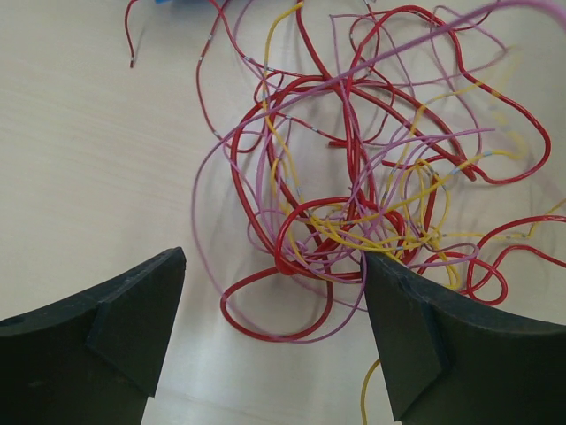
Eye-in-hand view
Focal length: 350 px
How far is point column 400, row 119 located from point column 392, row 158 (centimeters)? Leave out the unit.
2.6
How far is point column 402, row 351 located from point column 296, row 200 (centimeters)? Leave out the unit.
12.4
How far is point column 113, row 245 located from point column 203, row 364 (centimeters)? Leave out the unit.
8.8
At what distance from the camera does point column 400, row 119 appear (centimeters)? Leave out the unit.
21.8
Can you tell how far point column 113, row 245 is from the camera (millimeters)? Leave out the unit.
203
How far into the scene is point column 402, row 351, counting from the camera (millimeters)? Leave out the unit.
101
